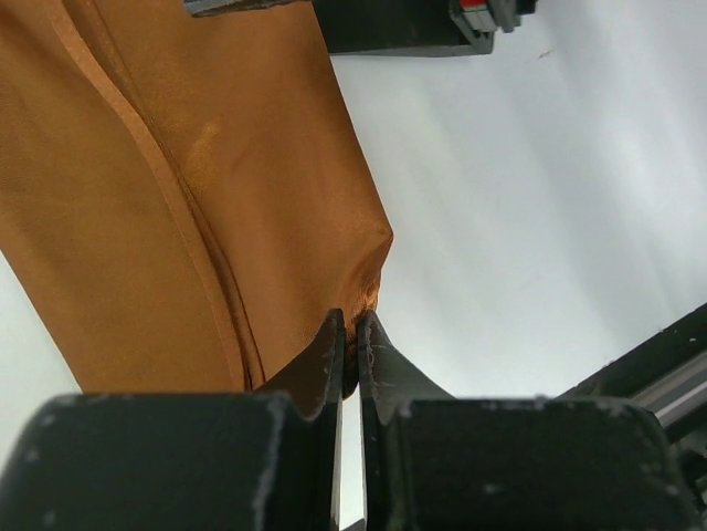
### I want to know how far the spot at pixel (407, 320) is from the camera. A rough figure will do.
Roughly 22cm.

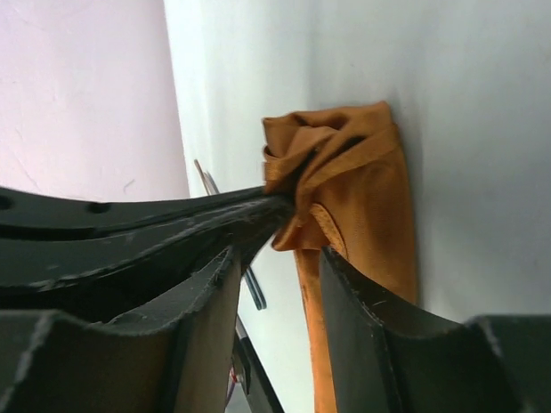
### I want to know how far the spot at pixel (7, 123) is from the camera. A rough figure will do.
Roughly 60cm.

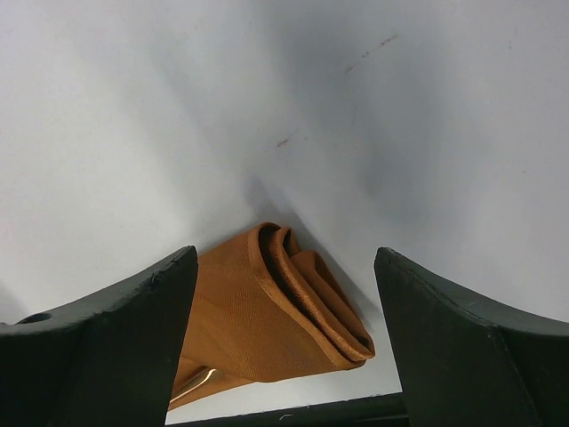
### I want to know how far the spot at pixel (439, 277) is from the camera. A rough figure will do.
Roughly 11cm.

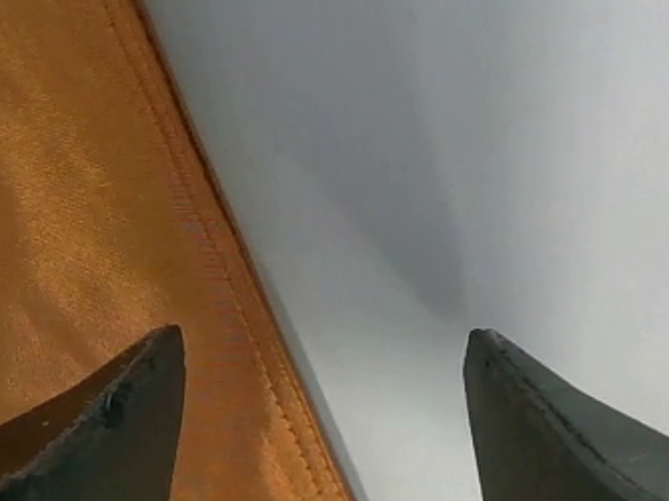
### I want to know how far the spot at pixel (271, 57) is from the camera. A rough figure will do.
Roughly 13cm.

